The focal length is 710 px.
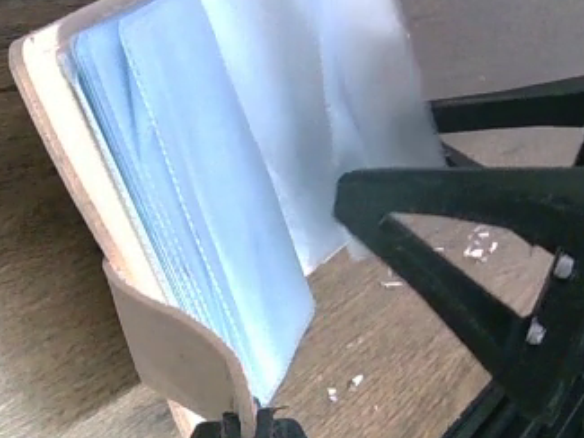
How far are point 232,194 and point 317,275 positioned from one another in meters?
0.080

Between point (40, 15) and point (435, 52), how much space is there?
0.197 m

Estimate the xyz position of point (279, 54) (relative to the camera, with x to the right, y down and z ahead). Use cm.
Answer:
(-0.4, -4.5, 19.3)

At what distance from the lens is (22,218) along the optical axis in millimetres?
155

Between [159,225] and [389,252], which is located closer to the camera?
[159,225]

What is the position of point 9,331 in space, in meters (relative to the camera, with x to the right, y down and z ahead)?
(-0.063, 0.025, 0.153)

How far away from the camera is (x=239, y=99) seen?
0.588 ft

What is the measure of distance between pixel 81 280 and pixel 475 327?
0.101 m

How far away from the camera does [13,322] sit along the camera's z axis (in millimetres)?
153

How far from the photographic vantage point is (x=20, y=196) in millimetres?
155

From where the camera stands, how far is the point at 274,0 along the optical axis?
19.0cm

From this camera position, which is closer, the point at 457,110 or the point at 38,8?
the point at 38,8

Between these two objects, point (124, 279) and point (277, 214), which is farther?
point (277, 214)

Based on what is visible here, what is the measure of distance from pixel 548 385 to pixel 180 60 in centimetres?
11.8

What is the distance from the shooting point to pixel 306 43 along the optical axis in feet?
0.658

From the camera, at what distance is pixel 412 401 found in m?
0.292

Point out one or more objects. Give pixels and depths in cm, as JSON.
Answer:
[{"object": "card holder", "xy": [79, 155], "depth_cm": 13.4}]

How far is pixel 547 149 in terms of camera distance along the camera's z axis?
1.373ft
